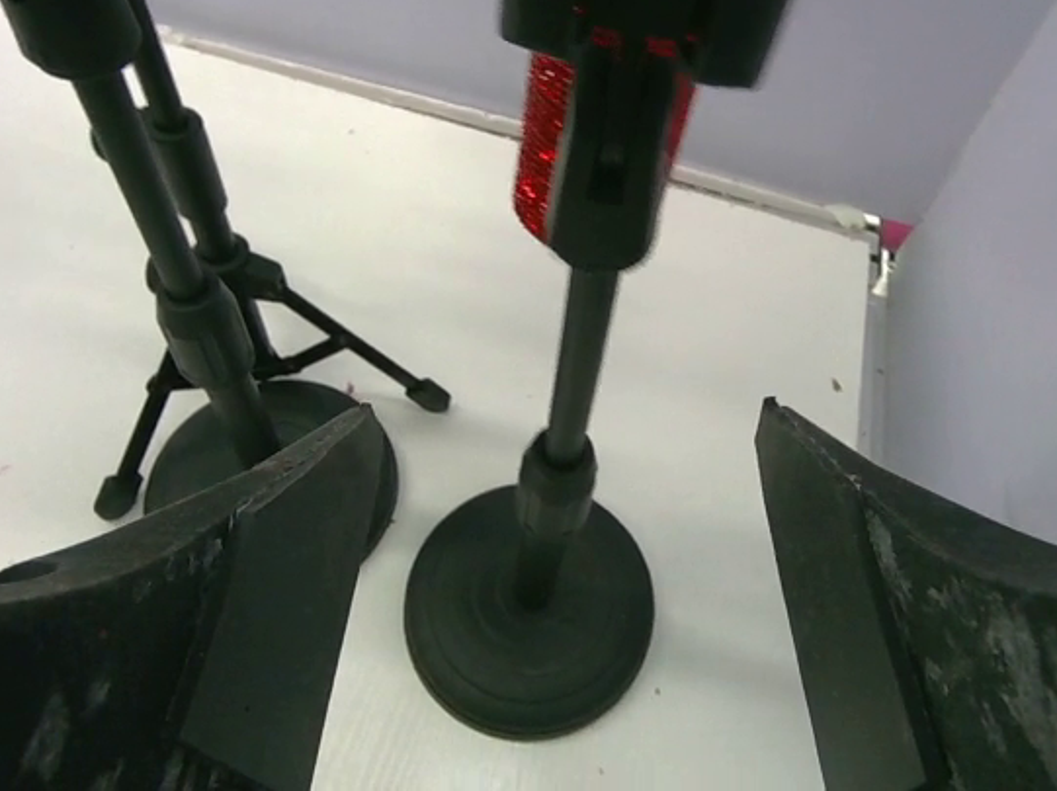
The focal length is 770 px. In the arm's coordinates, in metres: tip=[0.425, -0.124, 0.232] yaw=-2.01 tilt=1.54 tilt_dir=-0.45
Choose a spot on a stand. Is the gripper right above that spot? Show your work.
Stand: pixel (196, 459)
Going straight down, the gripper lands at: (509, 687)
Error right in the image ≈ -0.147 m
Error up in the image ≈ 0.091 m
Image right, in the arm's axes = (cos(yaw), sin(yaw)) = (cos(-2.01), sin(-2.01)) = (-0.425, -0.905)
Image up, in the arm's axes = (-sin(yaw), cos(yaw)) = (0.905, -0.425)
Move = error right × image right + error up × image up = -0.147 × (-0.425, -0.905) + 0.091 × (0.905, -0.425) = (0.145, 0.094) m
New position = tip + move = (0.425, -0.124) + (0.145, 0.094) = (0.570, -0.030) m
Distance to move = √(0.145² + 0.094²) = 0.173 m
Lined up (within 0.02 m)? 0.173 ≥ 0.02, so no
